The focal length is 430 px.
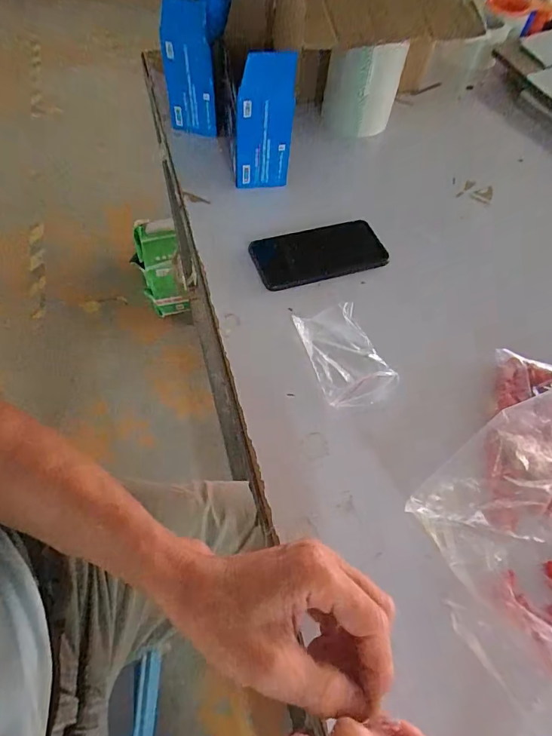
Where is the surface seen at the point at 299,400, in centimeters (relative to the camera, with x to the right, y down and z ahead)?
(2.3, 3.1, 41.6)

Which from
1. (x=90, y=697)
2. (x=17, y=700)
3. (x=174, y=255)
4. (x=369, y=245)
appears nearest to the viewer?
(x=17, y=700)

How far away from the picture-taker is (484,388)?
43.5cm

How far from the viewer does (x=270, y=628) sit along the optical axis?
222mm

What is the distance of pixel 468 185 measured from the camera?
2.092ft

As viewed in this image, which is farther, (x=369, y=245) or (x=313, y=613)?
(x=369, y=245)

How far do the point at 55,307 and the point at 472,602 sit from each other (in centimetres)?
163.6

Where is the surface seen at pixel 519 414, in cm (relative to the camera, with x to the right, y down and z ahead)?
(21.7, 4.1, 38.0)

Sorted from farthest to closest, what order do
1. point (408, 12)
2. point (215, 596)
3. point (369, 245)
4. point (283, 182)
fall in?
point (408, 12)
point (283, 182)
point (369, 245)
point (215, 596)

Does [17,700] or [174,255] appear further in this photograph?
[174,255]

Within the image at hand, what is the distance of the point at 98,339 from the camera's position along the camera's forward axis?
4.743 ft

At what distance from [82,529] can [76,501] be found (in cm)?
1.9

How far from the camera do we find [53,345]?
1456 mm

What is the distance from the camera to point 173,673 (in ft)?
2.938

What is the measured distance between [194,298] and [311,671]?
1205 mm

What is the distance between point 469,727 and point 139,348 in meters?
1.285

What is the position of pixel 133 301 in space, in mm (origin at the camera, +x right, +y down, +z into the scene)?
(-485, -228, 1453)

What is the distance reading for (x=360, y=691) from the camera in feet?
0.736

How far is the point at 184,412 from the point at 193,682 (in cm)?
64.0

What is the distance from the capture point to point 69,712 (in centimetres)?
34.6

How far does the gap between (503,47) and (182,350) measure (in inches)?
42.47

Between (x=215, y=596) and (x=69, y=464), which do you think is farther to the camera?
(x=69, y=464)

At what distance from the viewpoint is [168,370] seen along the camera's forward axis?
1.312 metres
